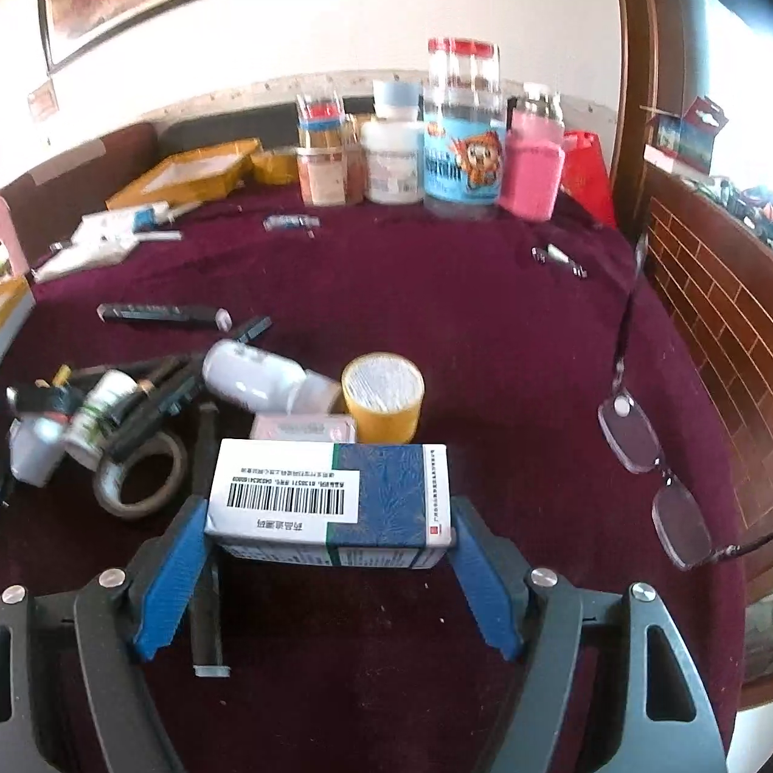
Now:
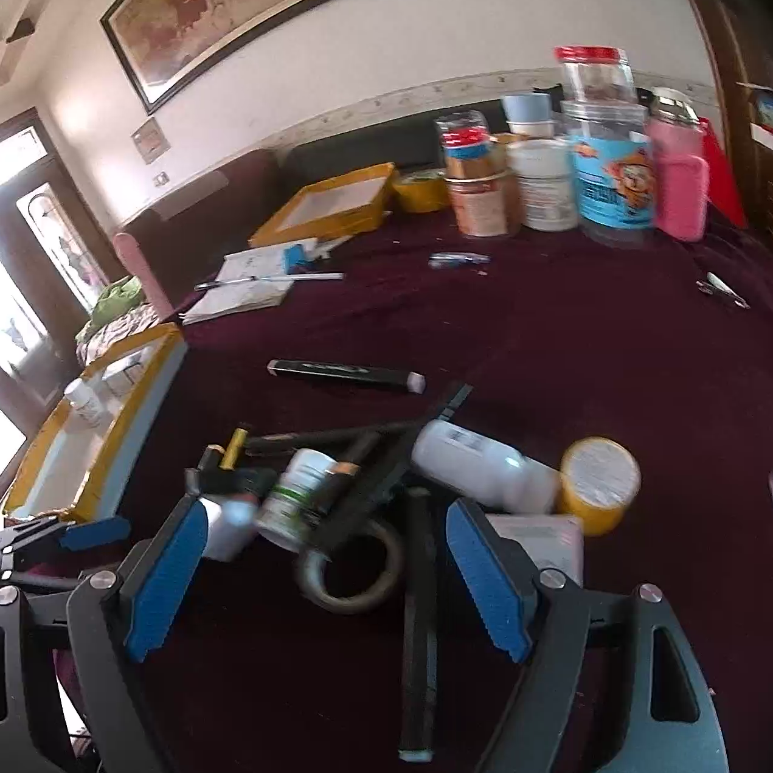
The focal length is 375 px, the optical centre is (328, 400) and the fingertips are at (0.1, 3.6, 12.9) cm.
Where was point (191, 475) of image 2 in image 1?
[11, 397]
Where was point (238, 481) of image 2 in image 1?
[49, 398]
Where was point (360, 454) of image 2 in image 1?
[159, 374]
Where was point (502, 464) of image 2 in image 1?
[280, 375]
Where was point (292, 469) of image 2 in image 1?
[98, 390]
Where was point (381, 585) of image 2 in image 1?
[164, 489]
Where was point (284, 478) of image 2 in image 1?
[89, 396]
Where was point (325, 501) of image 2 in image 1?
[119, 412]
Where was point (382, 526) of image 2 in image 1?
[170, 436]
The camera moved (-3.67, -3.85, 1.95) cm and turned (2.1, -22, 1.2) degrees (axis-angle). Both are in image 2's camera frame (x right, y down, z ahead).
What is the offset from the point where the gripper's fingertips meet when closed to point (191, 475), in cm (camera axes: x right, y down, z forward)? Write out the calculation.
Same point in image 1: (11, 397)
Lens distortion: too large to triangulate
Estimated depth: about 21.3 cm
Right of the camera: about -8.3 cm
Down from the camera: about 4.5 cm
From the fingertips = (right, down, depth) - fingertips = (-8.3, 4.5, 21.3) - (0.1, 3.6, 12.9) = (-8.4, 0.9, 8.4) cm
Between the fingers? no
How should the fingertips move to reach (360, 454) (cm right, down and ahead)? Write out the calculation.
Same point in image 1: (159, 374)
Lens distortion: small
With the camera's turn undone = (159, 374) rotated by (-2.1, 22, -1.2) degrees = (313, 391)
Disparity in y = 391 - 454 = -63 px
Pixels from centre = 391 - 400 = -9 px
Depth = (focal length * move down - pixels from centre * move ahead) / disparity = (375 * (-3.85) - (-9) * 1.95) / (-63) = (-1443.75 - (-17.55)) / (-63) = -1426.2 / (-63) = 22.6 cm
Right of the camera = (x - centre x) * depth / focal length = (360 - 328) * 22.6 / 375 = 1.9 cm
Down from the camera = (y - centre y) * depth / focal length = (454 - 400) * 22.6 / 375 = 3.3 cm
From the fingertips = (right, down, depth) - fingertips = (1.9, 3.3, 22.6) - (0.1, 3.6, 12.9) = (1.8, -0.3, 9.7) cm
Between the fingers? no
